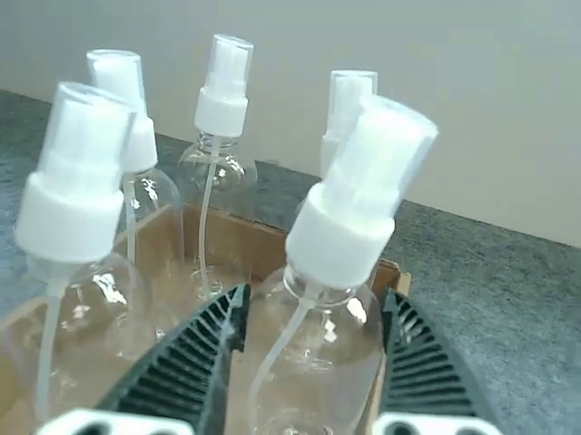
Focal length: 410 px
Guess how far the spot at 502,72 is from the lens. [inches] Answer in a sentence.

The spot at 502,72 is at a depth of 12.3 in.

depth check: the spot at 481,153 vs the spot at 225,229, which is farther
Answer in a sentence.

Of the spot at 481,153 and the spot at 225,229, the more remote from the camera is the spot at 481,153.

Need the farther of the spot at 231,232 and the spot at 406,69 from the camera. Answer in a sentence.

For the spot at 231,232 versus the spot at 406,69, the deeper object is the spot at 406,69.

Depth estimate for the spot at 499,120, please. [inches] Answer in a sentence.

From where the picture was taken, the spot at 499,120 is about 12.9 in away.

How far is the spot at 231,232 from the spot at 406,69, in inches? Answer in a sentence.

distance from the spot at 231,232 to the spot at 406,69 is roughly 8.4 in

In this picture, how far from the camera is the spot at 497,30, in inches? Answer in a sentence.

The camera sees the spot at 497,30 at a depth of 11.8 in.

